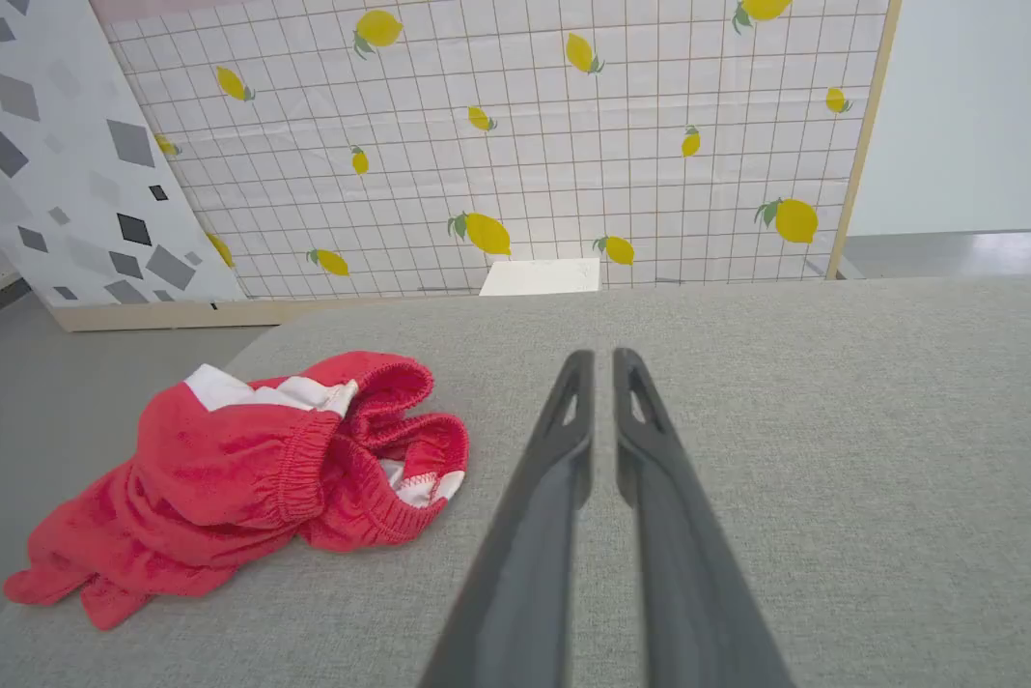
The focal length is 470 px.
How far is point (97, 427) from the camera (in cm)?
88.6
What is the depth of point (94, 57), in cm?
74.8
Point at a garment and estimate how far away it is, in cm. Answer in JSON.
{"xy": [275, 457], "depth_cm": 21.5}
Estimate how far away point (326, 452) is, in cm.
23.8
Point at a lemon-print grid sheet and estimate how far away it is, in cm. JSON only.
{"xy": [503, 138], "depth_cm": 81.8}
